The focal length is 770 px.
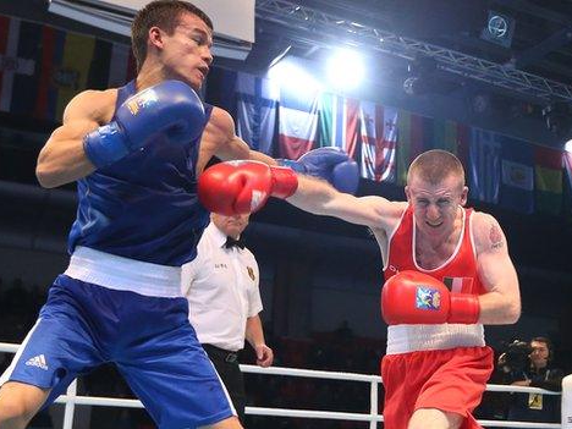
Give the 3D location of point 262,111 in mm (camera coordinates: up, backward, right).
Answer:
(1100, -8287, -256)

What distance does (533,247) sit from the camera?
11.8 m

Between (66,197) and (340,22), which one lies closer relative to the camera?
(340,22)

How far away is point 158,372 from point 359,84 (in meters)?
8.04

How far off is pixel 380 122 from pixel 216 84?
1957 mm

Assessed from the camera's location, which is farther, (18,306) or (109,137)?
(18,306)

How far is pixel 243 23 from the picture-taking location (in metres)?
3.91

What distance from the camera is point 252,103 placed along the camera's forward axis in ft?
27.1

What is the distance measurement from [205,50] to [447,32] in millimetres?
5756

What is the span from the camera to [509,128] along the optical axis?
421 inches

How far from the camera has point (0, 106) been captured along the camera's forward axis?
7.44 meters

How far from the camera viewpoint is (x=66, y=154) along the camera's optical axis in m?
1.76

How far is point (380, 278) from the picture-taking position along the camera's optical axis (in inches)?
472

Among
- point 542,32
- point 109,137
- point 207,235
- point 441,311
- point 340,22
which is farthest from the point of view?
point 542,32

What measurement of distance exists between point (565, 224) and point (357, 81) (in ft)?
14.3

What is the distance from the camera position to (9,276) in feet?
31.0

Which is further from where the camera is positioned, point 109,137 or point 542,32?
point 542,32

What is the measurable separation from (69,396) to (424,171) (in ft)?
5.63

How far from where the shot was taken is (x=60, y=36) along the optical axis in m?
7.70

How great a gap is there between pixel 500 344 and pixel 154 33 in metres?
10.6

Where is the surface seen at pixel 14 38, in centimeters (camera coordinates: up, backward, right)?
(171, -748, -264)

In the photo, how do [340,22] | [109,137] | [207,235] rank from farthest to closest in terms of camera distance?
[340,22] > [207,235] > [109,137]

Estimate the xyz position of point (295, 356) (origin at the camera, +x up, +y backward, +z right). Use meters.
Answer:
(-1.77, -9.66, 0.11)
